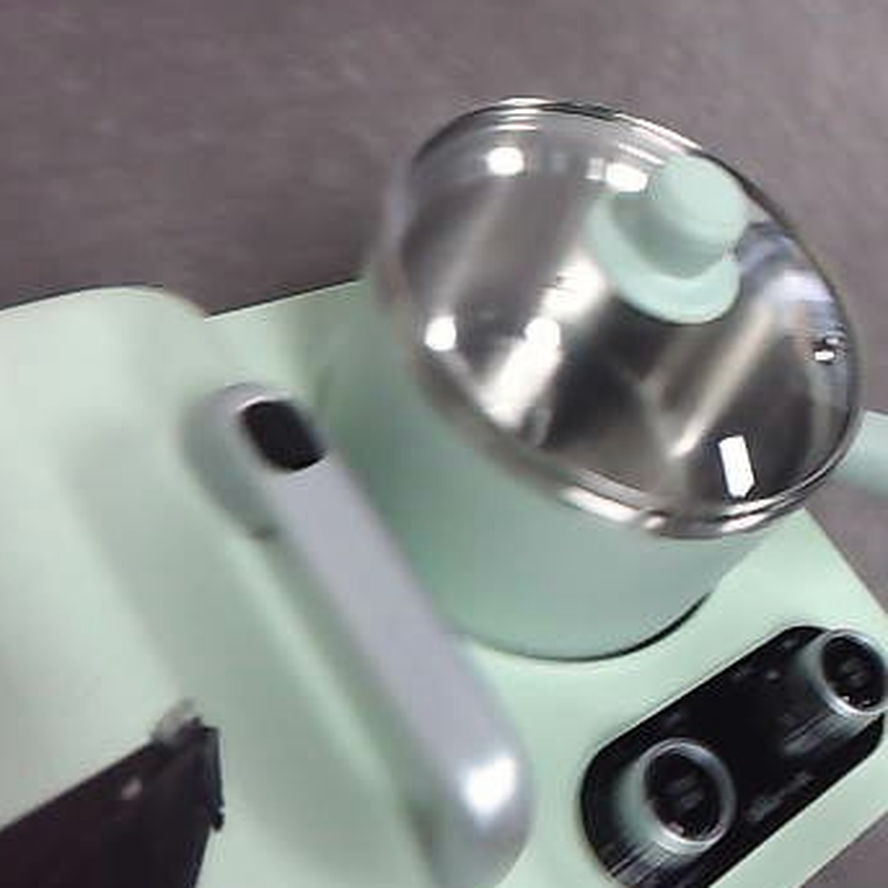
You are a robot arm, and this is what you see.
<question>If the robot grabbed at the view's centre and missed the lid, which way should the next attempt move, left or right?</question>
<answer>Right.</answer>
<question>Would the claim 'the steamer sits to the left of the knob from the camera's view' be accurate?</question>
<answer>Yes.</answer>
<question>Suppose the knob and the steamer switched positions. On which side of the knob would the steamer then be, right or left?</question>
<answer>Right.</answer>
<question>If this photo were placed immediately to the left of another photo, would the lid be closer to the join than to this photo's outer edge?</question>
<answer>Yes.</answer>
